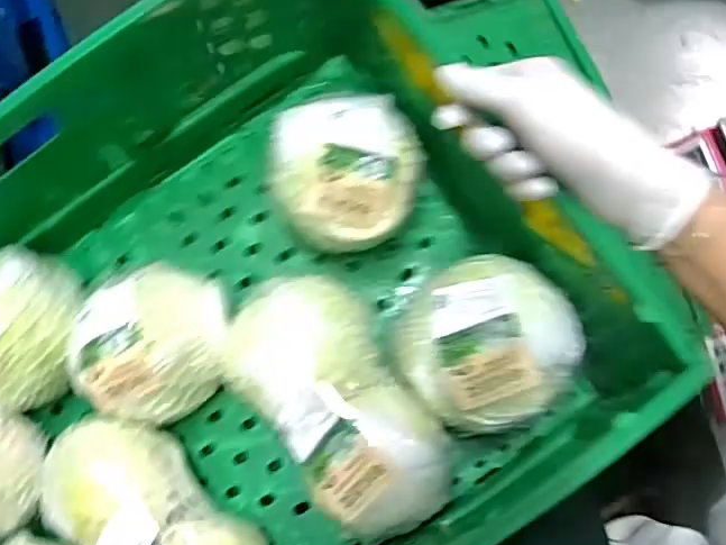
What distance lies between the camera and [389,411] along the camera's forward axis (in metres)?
0.458

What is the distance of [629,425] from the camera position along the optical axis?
1.081ft

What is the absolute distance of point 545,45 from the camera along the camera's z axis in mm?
653

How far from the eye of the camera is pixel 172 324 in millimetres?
472

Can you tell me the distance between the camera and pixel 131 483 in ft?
1.488

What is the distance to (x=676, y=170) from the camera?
1.066ft

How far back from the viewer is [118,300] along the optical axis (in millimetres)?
469

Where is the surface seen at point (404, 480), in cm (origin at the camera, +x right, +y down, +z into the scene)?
(2.9, 13.4, 43.5)

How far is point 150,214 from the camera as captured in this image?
0.608 meters

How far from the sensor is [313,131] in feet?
1.585

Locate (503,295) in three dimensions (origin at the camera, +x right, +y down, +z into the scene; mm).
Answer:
(91, 15, 440)

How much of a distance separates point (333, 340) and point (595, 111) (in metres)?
0.224

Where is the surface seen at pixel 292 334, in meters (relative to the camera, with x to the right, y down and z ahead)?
(-0.047, 0.042, 0.459)
